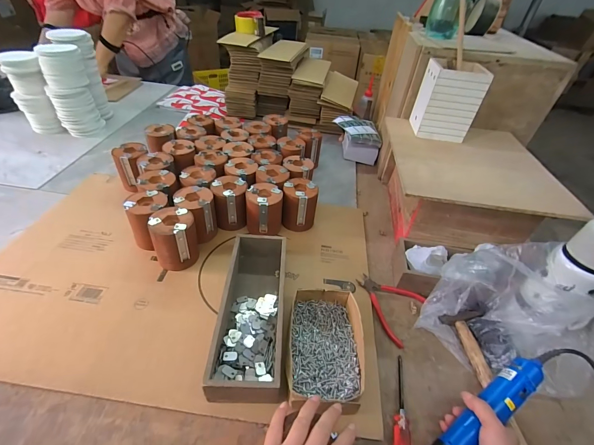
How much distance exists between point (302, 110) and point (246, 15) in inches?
14.32

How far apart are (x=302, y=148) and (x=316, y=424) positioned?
2.094ft

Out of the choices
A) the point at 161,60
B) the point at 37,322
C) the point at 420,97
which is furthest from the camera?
the point at 161,60

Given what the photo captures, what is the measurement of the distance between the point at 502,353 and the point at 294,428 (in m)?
0.37

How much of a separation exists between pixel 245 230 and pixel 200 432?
1.287ft

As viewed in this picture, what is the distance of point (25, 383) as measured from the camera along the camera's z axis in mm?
409

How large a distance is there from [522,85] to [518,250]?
440 millimetres

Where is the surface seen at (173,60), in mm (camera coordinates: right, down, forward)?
(-596, -787, 1426)

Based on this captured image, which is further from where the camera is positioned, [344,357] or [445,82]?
[445,82]

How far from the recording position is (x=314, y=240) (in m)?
0.68

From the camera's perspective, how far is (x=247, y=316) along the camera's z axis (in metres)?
0.51

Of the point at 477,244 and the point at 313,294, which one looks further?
the point at 477,244

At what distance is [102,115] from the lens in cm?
96.7

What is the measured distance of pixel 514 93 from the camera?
702 mm

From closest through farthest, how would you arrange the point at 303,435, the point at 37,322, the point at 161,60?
the point at 303,435 → the point at 37,322 → the point at 161,60

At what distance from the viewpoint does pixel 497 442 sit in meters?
0.35

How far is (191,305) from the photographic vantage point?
531 millimetres

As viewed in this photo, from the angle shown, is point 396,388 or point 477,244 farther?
point 477,244

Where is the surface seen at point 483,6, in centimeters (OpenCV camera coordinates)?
(47.9, -55.7, 75.9)

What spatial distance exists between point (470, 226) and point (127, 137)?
101.4cm

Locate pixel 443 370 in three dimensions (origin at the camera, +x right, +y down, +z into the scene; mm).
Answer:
(243, 246, 489)

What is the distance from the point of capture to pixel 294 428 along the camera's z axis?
31.5 cm

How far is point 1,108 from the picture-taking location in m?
0.96
